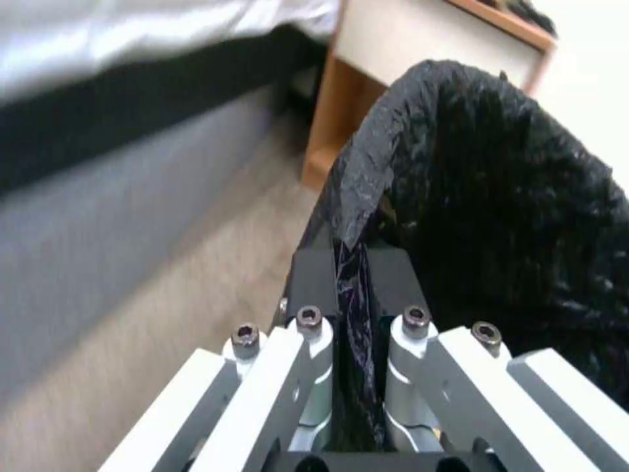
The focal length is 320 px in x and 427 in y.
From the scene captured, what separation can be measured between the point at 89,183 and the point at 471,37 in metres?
0.641

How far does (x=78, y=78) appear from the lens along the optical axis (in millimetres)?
333

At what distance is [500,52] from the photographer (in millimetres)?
575

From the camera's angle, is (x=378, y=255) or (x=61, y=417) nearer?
(x=378, y=255)

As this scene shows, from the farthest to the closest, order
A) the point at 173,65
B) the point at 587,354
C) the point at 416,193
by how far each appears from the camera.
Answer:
1. the point at 173,65
2. the point at 587,354
3. the point at 416,193

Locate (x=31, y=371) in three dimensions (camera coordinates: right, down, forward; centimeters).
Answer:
(-36.4, 12.6, 40.4)

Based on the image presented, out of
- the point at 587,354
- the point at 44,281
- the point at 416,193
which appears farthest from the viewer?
the point at 44,281

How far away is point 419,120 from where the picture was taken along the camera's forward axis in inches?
6.08

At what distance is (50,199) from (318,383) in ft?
1.352

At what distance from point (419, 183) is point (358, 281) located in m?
0.075

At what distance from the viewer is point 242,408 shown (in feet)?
0.222

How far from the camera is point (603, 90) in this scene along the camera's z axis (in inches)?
31.07

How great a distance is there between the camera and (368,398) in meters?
0.101

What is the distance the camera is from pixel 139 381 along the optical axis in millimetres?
455

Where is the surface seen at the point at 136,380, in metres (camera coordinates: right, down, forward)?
(-0.258, 0.151, 0.454)

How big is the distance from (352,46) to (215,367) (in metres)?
0.705

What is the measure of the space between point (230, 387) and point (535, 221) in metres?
0.203

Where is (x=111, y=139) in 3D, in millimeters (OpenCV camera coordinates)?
(-265, -97, 410)

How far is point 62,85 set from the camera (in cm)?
32.2

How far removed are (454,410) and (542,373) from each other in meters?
0.021

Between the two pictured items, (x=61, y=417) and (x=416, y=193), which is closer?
(x=416, y=193)

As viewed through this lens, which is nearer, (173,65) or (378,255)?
(378,255)

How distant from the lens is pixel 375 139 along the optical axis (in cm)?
13.8
